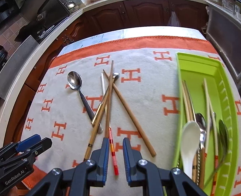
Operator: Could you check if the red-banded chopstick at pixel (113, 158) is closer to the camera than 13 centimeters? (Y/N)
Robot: N
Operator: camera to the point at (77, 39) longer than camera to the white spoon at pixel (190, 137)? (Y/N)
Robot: Y
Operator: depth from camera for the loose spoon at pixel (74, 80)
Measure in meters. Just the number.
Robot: 0.287
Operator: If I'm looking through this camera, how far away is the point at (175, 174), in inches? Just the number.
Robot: 2.3
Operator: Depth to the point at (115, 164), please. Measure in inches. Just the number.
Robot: 6.5
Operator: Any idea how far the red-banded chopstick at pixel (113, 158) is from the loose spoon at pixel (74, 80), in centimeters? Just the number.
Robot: 22.3
